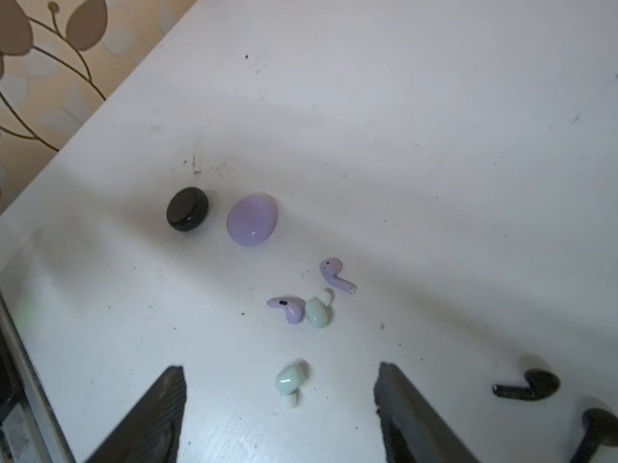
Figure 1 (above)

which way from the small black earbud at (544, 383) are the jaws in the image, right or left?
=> Left.
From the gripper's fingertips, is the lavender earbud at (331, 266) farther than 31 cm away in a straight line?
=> No.
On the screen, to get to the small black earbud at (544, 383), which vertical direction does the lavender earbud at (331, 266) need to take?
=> Down.
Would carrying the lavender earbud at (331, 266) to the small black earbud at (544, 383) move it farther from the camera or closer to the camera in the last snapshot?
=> Closer.
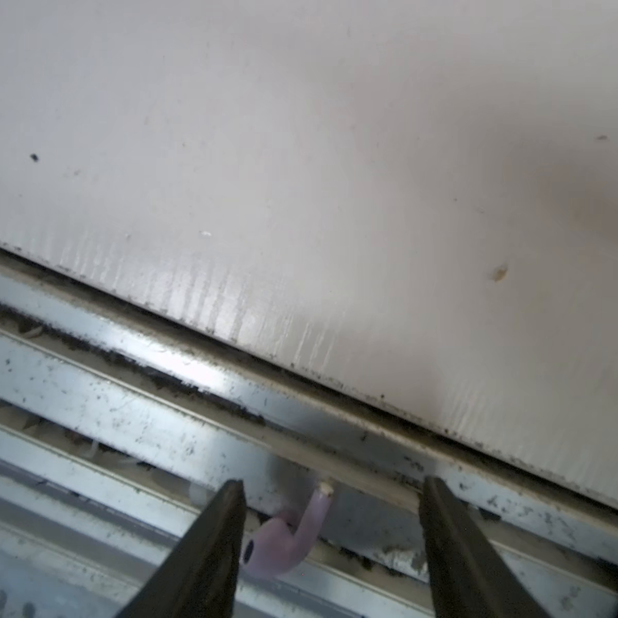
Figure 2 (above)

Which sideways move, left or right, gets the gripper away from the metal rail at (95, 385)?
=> Right.
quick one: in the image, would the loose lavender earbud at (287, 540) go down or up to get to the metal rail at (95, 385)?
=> Up.
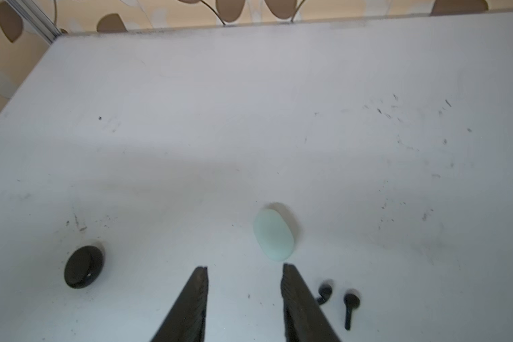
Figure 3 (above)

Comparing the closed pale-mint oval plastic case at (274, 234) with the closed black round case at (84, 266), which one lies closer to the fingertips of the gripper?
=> The closed pale-mint oval plastic case.
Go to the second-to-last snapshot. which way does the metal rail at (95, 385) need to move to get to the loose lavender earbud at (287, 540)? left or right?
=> Right.
